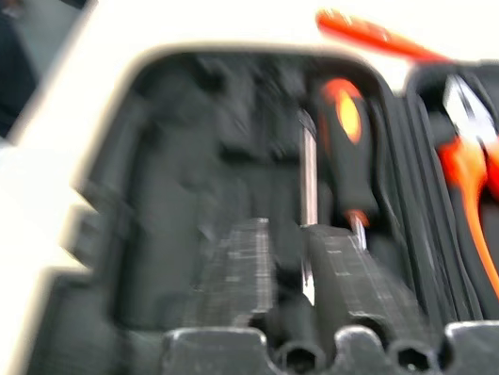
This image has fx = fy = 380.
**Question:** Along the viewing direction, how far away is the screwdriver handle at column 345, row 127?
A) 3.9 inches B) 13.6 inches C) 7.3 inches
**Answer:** C)

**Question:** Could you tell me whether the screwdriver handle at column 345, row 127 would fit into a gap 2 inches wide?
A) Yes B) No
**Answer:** A)

